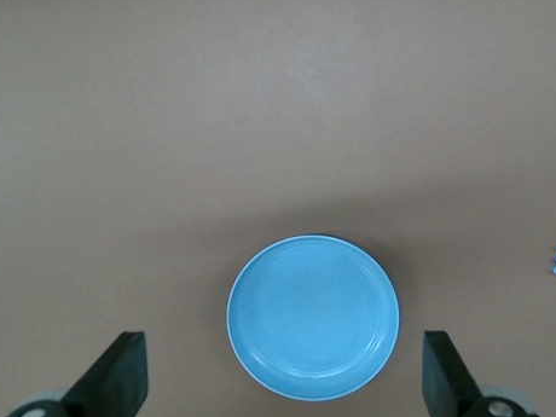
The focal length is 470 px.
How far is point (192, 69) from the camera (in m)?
0.54
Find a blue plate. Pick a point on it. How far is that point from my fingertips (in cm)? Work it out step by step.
Where the fingertips would meet: pixel (286, 341), depth ≈ 16.4 cm
Blue plate: pixel (313, 303), depth ≈ 55.3 cm
Ahead = object depth − fingertip depth = 55.3 − 16.4 = 38.9 cm
Right of the fingertips ≈ 0.8 cm
Down from the fingertips ≈ 10.2 cm
Distance = √(ahead² + right² + down²) = √(38.9² + 0.8² + 10.2²) = 40.2 cm
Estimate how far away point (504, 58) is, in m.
0.53
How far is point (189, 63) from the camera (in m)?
0.54
